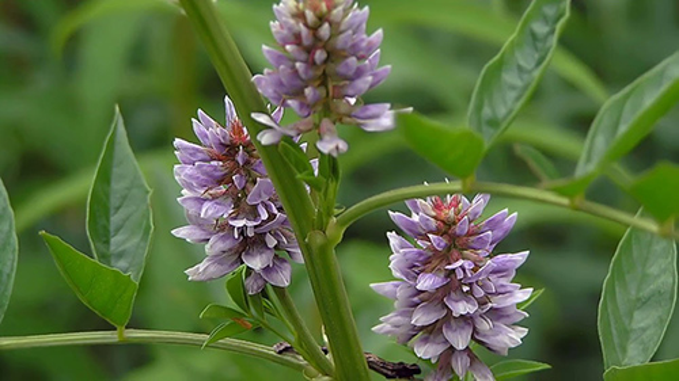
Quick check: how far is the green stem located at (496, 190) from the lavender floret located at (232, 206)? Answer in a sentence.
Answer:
Taking depth into account, the green stem located at (496, 190) and the lavender floret located at (232, 206) are 3.1 inches apart.
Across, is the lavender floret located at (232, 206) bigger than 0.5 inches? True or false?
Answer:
True
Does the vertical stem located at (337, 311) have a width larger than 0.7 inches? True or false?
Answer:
False
